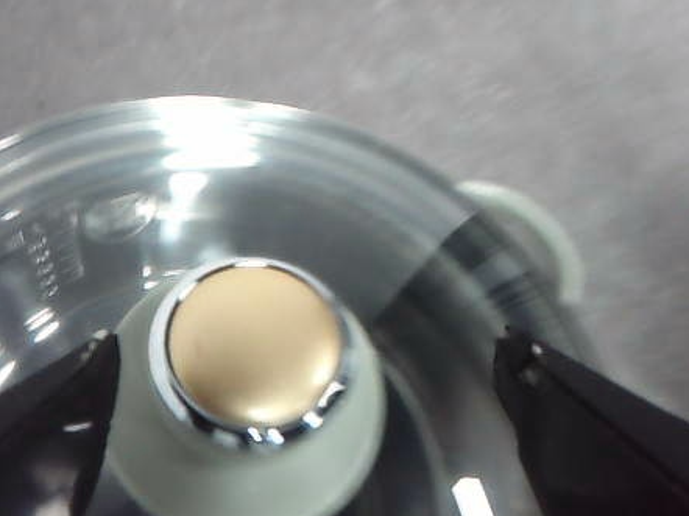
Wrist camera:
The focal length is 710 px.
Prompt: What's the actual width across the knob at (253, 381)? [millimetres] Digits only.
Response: 39

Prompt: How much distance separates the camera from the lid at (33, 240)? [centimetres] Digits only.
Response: 24.4

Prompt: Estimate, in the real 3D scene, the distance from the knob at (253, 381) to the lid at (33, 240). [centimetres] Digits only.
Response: 12.4

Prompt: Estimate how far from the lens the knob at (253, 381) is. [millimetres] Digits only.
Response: 156

